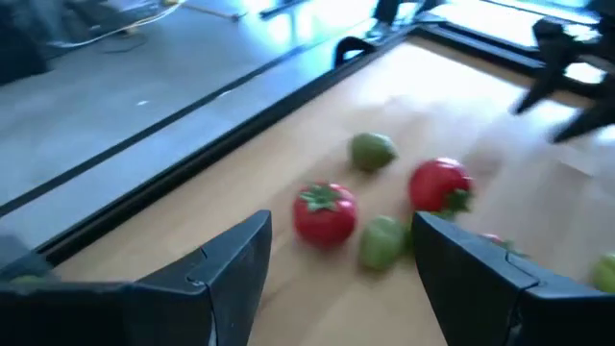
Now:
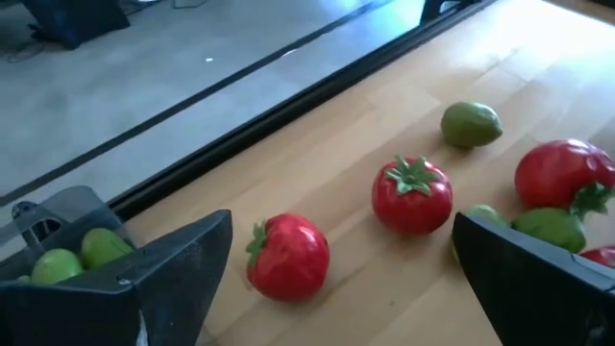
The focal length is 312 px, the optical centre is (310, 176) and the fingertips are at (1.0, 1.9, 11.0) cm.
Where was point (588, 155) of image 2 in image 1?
[452, 168]
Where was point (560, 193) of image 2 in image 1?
[436, 200]
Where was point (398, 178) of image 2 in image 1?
[309, 199]
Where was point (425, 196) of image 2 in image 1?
[332, 212]
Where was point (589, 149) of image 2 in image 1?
[453, 164]
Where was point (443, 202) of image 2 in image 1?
[348, 216]
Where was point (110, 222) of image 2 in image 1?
[39, 268]
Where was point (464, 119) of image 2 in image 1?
[365, 147]
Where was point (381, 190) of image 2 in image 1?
[297, 211]
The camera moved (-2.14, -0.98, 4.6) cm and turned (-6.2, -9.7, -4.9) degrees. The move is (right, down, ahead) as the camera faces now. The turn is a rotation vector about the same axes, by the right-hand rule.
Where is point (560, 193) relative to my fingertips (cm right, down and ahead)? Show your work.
Match in image 1: (436, 200)
Lens distortion: small
Corrected for the turn = (436, 200) rotated by (6.2, 9.7, 4.9) degrees = (500, 181)
Disparity in x = 500 − 560 = -60 px
Pixels from centre = 500 − 310 = 190 px
Depth = (focal length × move right − pixels from centre × move ahead) ÷ disparity = (312 × (-2.14) − 190 × 4.6) ÷ (-60) = (-667.68 − 874) ÷ (-60) = -1541.68 ÷ (-60) = 25.7 cm
Right of the camera ≈ 20.9 cm
Down from the camera ≈ 1.4 cm
Offset = (right, down, depth) − fingertips = (20.9, 1.4, 25.7) − (1.0, 1.9, 11.0) = (19.9, -0.5, 14.7) cm
Is that point where the fingertips would close? no
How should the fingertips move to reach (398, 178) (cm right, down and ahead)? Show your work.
Match in image 1: (309, 199)
Lens distortion: small
Corrected for the turn = (309, 199) rotated by (6.2, 9.7, 4.9) degrees = (362, 167)
Disparity in x = 362 − 398 = -36 px
Pixels from centre = 362 − 310 = 52 px
Depth = (focal length × move right − pixels from centre × move ahead) ÷ disparity = (312 × (-2.14) − 52 × 4.6) ÷ (-36) = (-667.68 − 239.2) ÷ (-36) = -906.88 ÷ (-36) = 25.2 cm
Right of the camera = (x − centre x) × depth ÷ focal length = (398 − 310) × 25.2 ÷ 312 = 7.1 cm
Down from the camera = (y − centre y) × depth ÷ focal length = (178 − 176) × 25.2 ÷ 312 = 0.2 cm
Offset = (right, down, depth) − fingertips = (7.1, 0.2, 25.2) − (1.0, 1.9, 11.0) = (6.1, -1.7, 14.2) cm
Is that point where the fingertips would close? no
